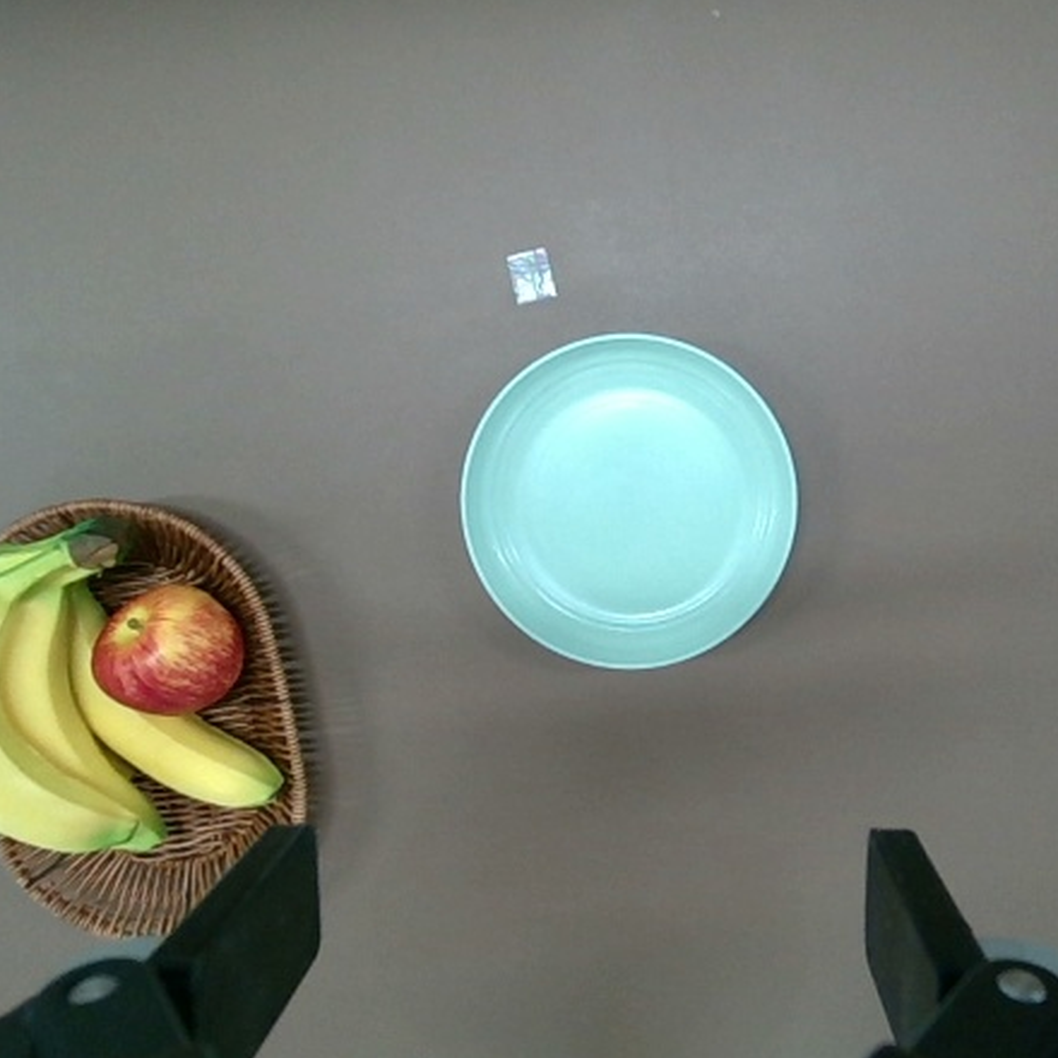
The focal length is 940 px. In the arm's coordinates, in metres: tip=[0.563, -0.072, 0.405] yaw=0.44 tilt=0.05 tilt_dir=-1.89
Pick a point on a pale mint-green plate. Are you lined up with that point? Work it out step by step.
Pale mint-green plate: at (628, 491)
Spot straight below the gripper: (663, 513)
Offset right in the image ≈ -0.020 m
Offset up in the image ≈ 0.014 m
Image right, in the arm's axes = (cos(yaw), sin(yaw)) = (cos(0.44), sin(0.44)) = (0.905, 0.426)
Image up, in the arm's axes = (-sin(yaw), cos(yaw)) = (-0.426, 0.905)
Move = offset right · image right + offset up · image up = -0.020 · (0.905, 0.426) + 0.014 · (-0.426, 0.905) = (-0.024, 0.004) m
Goal = tip + move = (0.563, -0.072) + (-0.024, 0.004) = (0.539, -0.068) m
Distance to move = √((-0.024)² + 0.004²) = 0.024 m
Lined up (within 0.02 m)? 0.024 ≥ 0.02, so no
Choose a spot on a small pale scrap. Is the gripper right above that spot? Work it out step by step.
Small pale scrap: at (532, 280)
Spot straight below the gripper: (663, 513)
Offset right in the image ≈ -0.076 m
Offset up in the image ≈ 0.142 m
Image right, in the arm's axes = (cos(yaw), sin(yaw)) = (cos(0.44), sin(0.44)) = (0.905, 0.426)
Image up, in the arm's axes = (-sin(yaw), cos(yaw)) = (-0.426, 0.905)
Move = offset right · image right + offset up · image up = -0.076 · (0.905, 0.426) + 0.142 · (-0.426, 0.905) = (-0.129, 0.096) m
Goal = tip + move = (0.563, -0.072) + (-0.129, 0.096) = (0.434, 0.024) m
Distance to move = √((-0.129)² + 0.096²) = 0.161 m
Lined up (within 0.02 m)? 0.161 ≥ 0.02, so no
